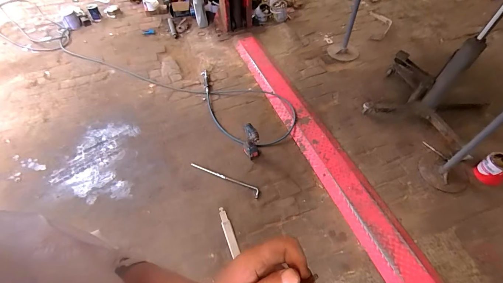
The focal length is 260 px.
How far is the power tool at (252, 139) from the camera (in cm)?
171.4
